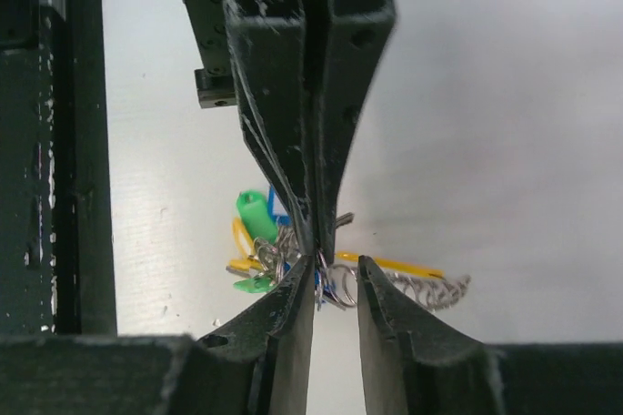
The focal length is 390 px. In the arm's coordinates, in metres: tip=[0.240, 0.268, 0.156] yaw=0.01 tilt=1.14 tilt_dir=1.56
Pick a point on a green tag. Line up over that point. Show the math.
Green tag: at (255, 286)
Going straight down, the gripper lands at: (330, 290)
Error right in the picture ≈ -0.056 m
Error up in the picture ≈ 0.004 m
Picture right, in the arm's axes = (cos(yaw), sin(yaw)) = (cos(0.01), sin(0.01)) = (1.000, 0.010)
Picture up, in the arm's axes = (-sin(yaw), cos(yaw)) = (-0.010, 1.000)
Move = error right × picture right + error up × picture up = -0.056 × (1.000, 0.010) + 0.004 × (-0.010, 1.000) = (-0.056, 0.003) m
New position = tip + move = (0.240, 0.268) + (-0.056, 0.003) = (0.184, 0.271) m
Length of the move = √((-0.056)² + 0.003²) = 0.056 m
Lined up before moving (within 0.02 m)? 0.056 ≥ 0.02, so no
